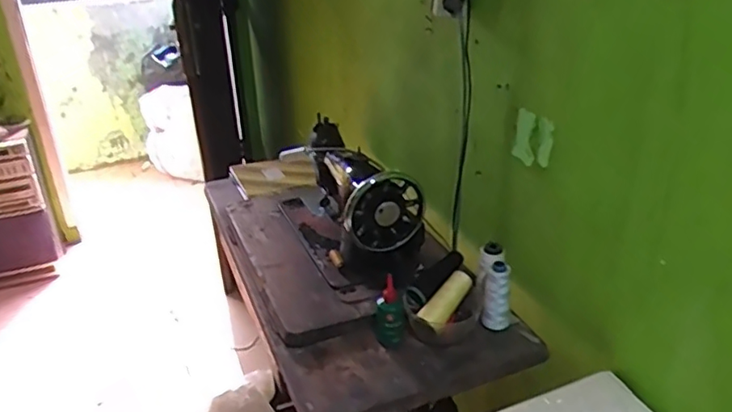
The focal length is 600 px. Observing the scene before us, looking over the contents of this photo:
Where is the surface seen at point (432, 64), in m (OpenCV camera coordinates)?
(0.137, -0.292, 1.226)

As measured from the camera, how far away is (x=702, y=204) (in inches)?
26.55

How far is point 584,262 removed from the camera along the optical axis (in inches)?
34.85

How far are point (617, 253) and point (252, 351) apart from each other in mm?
1631

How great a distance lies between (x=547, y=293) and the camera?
0.995 metres

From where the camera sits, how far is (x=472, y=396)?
110.7 centimetres

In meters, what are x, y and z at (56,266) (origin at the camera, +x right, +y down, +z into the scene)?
(-1.376, 0.267, 2.648)

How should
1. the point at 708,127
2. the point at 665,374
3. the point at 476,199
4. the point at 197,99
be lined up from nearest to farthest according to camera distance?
the point at 708,127 → the point at 665,374 → the point at 476,199 → the point at 197,99

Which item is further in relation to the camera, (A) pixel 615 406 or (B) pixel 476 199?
(B) pixel 476 199

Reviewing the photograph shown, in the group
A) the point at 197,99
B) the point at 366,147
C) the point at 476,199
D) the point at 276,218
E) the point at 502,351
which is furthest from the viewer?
the point at 197,99

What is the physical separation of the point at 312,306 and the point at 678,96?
63.2 centimetres

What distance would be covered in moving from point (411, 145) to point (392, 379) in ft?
2.079

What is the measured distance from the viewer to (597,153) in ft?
2.658

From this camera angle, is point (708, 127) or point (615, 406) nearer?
point (708, 127)

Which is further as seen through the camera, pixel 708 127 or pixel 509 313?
pixel 509 313

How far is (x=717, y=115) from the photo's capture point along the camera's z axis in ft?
2.069

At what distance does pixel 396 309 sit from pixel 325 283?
0.194 metres

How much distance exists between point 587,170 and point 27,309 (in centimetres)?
240.7

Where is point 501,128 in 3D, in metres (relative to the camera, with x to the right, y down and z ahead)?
(0.239, -0.138, 1.053)

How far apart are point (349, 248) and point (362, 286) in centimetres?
7.8

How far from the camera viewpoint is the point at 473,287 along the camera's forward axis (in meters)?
1.020

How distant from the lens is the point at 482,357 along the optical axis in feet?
2.909

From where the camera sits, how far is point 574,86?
0.830 m
